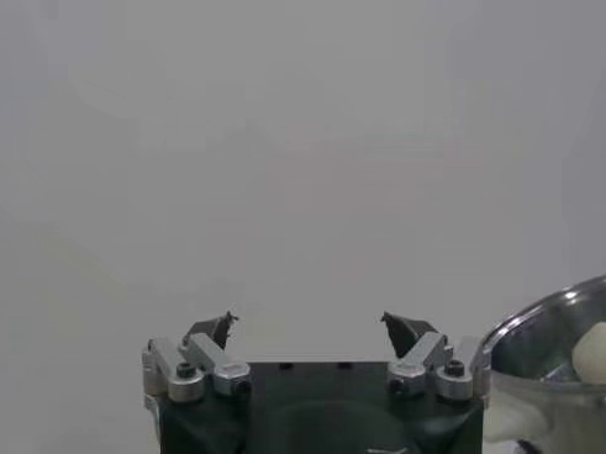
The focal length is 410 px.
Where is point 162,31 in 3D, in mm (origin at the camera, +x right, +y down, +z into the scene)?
(-228, -316, 650)

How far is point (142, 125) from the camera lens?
641 millimetres

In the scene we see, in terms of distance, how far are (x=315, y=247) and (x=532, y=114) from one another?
1.584ft

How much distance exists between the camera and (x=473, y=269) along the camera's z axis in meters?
0.713

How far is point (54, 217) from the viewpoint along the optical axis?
62.1 centimetres

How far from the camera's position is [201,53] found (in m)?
0.660

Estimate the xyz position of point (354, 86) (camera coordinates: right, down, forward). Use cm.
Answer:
(8.8, -24.0, 70.6)

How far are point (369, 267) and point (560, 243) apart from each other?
34.9 cm

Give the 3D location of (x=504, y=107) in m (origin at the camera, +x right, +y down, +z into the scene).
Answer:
(0.368, -0.218, 0.763)

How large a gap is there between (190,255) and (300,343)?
228 millimetres

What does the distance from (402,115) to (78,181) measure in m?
0.551

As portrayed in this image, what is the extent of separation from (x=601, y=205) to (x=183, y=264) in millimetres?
747

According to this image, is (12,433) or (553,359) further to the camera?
(12,433)

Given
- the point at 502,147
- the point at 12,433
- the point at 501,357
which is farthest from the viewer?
the point at 502,147

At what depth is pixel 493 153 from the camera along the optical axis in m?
0.754

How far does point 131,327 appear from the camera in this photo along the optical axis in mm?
633

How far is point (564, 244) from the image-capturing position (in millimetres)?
735

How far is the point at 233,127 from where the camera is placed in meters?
0.665

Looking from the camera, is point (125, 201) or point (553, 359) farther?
point (125, 201)

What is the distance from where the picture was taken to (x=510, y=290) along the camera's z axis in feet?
2.333

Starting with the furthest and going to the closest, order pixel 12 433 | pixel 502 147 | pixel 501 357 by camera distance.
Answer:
pixel 502 147 → pixel 12 433 → pixel 501 357

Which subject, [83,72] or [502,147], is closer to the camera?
[83,72]

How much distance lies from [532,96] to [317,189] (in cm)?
44.9
